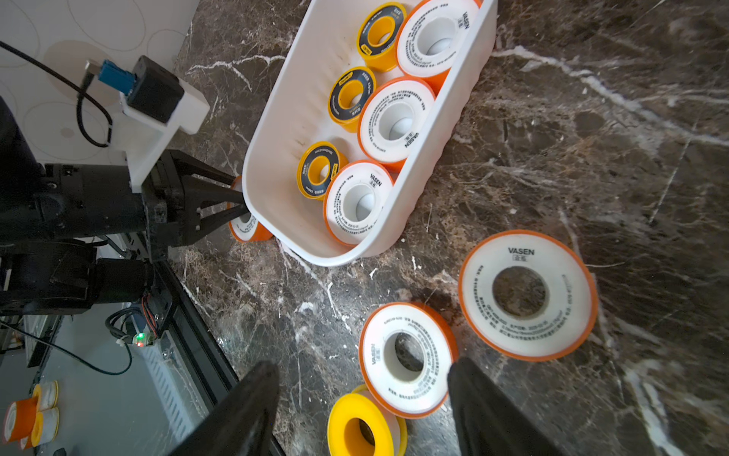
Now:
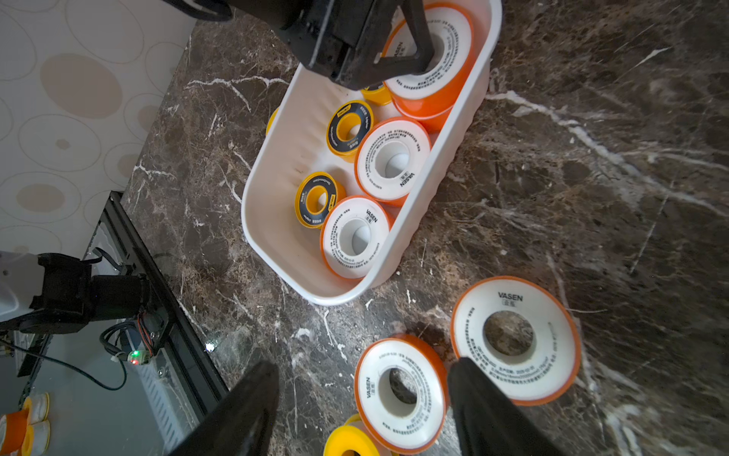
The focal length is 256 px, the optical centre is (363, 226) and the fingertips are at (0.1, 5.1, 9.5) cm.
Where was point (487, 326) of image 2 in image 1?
[496, 287]
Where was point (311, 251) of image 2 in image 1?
[314, 223]
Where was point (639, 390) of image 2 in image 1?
[661, 343]
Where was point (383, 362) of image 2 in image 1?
[388, 327]
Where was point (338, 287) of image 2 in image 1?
[340, 250]
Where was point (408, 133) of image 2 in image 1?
[412, 92]
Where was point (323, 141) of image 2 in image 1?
[325, 111]
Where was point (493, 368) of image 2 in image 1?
[504, 325]
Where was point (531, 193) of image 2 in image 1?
[542, 148]
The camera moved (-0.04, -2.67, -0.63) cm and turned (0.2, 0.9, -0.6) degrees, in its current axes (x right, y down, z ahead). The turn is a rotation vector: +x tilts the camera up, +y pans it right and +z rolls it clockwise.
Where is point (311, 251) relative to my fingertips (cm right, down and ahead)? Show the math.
In image 1: (314, 223)
Lens distortion: small, but non-square pixels can throw off triangulation
Estimated depth ≈ 26.8 cm
Right of the camera = (x − centre x) × depth / focal length = (311 − 363) × 26.8 / 256 = -5.4 cm
Down from the camera = (y − centre y) × depth / focal length = (251 − 226) × 26.8 / 256 = 2.6 cm
Offset = (right, down, depth) − fingertips = (-5.4, 2.6, 26.8) − (0.1, 5.1, 9.5) = (-5.5, -2.5, 17.3) cm
Between the fingers? no
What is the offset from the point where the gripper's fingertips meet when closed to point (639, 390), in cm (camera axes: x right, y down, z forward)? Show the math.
In image 1: (661, 343)
Lens distortion: small, but non-square pixels can throw off triangulation
Estimated depth ≈ 14.9 cm
Right of the camera ≈ 16.2 cm
Down from the camera ≈ 8.9 cm
Offset = (right, down, depth) − fingertips = (16.2, 8.9, 14.9) − (0.1, 5.1, 9.5) = (16.1, 3.8, 5.4) cm
Between the fingers? no
